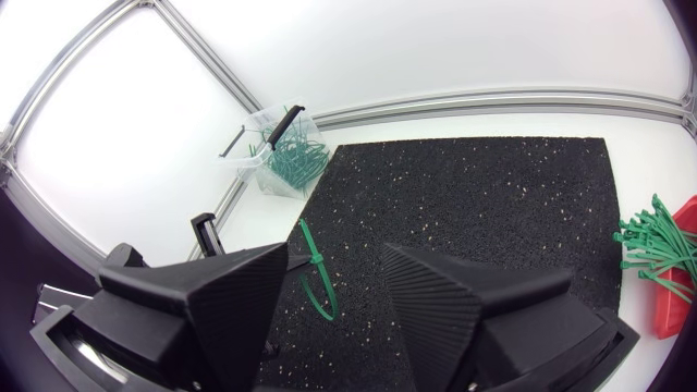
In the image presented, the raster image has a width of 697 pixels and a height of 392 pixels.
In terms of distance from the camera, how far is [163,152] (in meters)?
0.618

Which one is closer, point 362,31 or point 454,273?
point 454,273

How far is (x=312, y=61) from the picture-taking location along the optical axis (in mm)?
582

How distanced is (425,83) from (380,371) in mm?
551

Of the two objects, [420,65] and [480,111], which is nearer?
[480,111]

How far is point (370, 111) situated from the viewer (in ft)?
1.964

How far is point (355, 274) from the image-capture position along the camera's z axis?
37.1 centimetres

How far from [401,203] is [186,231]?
0.668 metres

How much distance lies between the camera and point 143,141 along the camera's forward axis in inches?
22.11

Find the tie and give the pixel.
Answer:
(316, 276)

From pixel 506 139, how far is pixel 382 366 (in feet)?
1.334

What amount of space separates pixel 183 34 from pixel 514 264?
989 millimetres

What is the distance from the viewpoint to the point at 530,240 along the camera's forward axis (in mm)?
247

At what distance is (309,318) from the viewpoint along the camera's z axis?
36.2 centimetres

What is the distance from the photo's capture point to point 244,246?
600 millimetres

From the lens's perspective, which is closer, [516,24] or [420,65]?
[516,24]

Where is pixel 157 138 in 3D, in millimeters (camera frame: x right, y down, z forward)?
(-549, -136, 598)

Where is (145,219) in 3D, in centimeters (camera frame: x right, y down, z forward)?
(-58.6, 10.9, 58.0)
